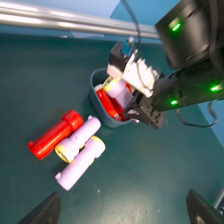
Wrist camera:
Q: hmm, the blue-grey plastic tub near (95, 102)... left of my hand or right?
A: left
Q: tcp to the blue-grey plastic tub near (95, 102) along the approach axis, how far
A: around 27 centimeters
